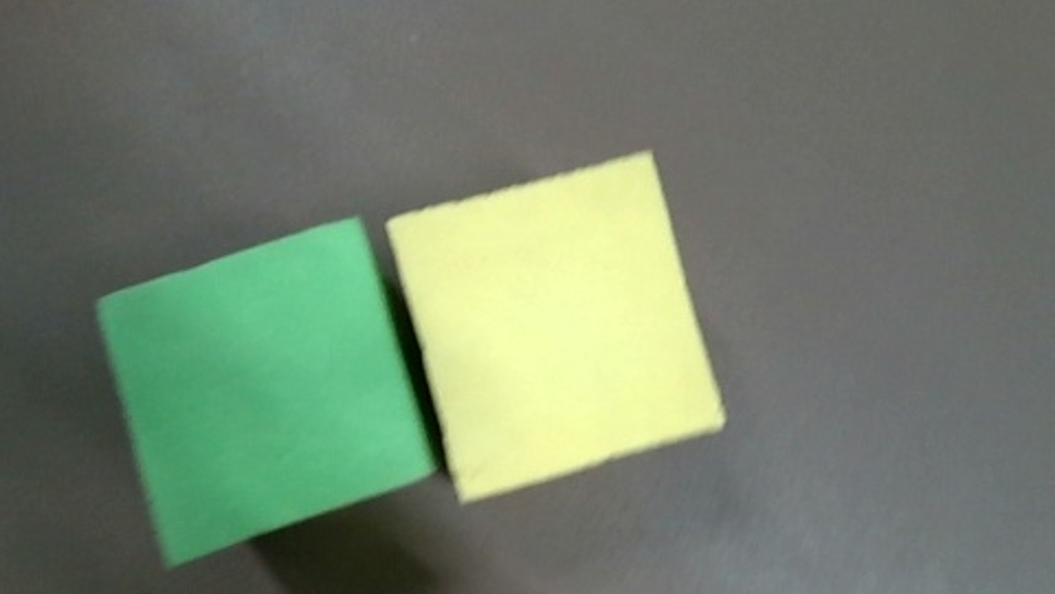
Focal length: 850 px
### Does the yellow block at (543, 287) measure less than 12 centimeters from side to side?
yes

